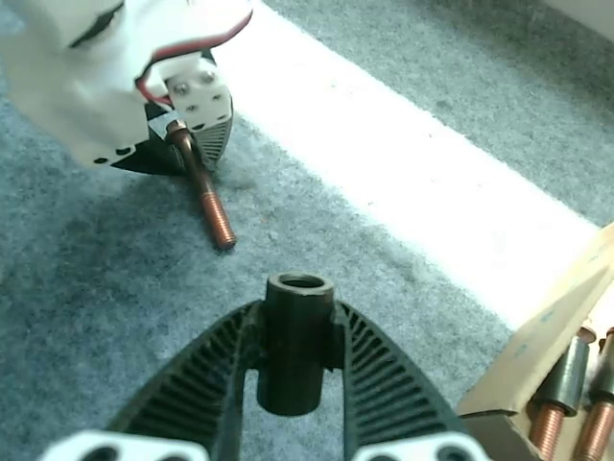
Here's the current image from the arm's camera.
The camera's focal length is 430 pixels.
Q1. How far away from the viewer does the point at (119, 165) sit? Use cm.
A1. From where the picture was taken, the point at (119, 165) is about 20.0cm away.

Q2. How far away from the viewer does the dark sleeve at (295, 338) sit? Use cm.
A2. From where the picture was taken, the dark sleeve at (295, 338) is about 11.9cm away.

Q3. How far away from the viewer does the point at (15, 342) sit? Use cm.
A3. From where the picture was taken, the point at (15, 342) is about 18.2cm away.

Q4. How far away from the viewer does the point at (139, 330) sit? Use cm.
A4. From where the picture was taken, the point at (139, 330) is about 19.2cm away.

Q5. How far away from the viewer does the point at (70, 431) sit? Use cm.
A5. From where the picture was taken, the point at (70, 431) is about 17.1cm away.

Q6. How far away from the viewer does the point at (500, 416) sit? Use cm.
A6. From where the picture was taken, the point at (500, 416) is about 15.4cm away.

